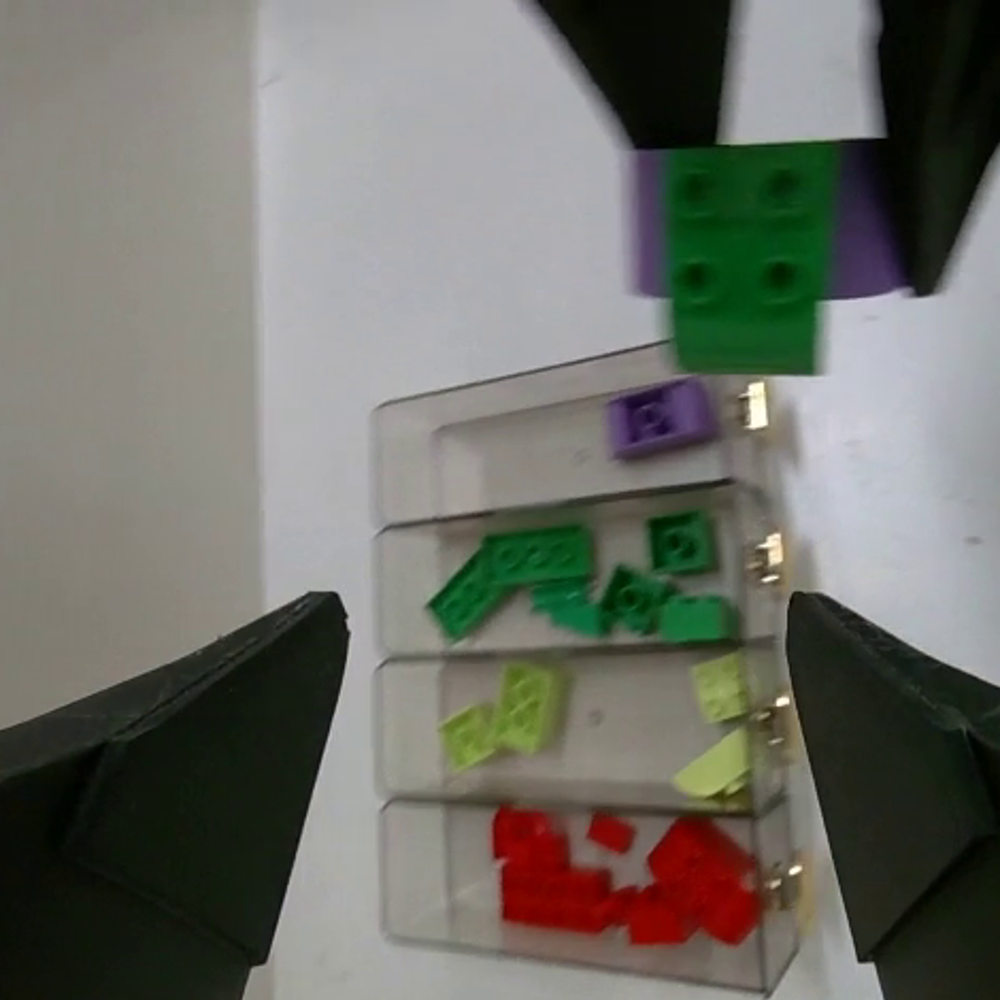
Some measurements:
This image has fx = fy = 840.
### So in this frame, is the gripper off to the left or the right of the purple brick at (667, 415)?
left

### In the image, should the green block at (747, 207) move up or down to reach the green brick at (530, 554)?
down

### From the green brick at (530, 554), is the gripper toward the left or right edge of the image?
right

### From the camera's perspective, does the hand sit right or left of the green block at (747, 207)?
left

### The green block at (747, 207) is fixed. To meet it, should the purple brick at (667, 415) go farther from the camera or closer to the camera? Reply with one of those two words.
closer

